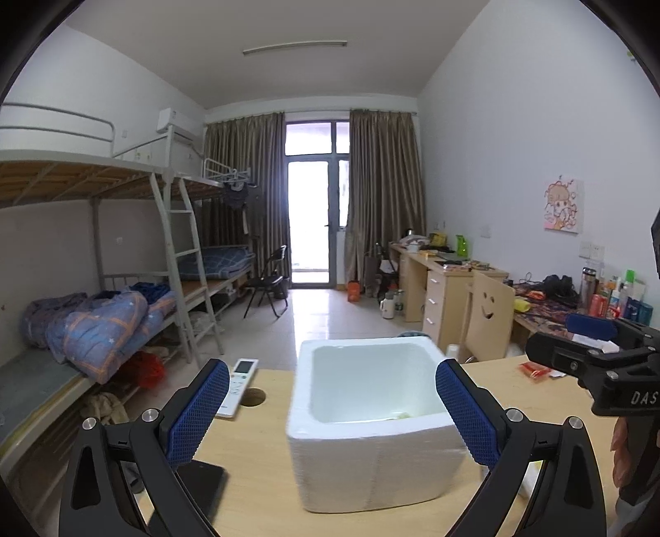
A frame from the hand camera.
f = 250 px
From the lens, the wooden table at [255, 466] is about 0.282 m away.
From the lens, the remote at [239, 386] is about 0.438 m away.
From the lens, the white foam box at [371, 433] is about 0.173 m away.
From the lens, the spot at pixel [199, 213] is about 3.383 m away.
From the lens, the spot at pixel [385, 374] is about 0.328 m away.
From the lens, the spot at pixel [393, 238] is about 3.495 m away.
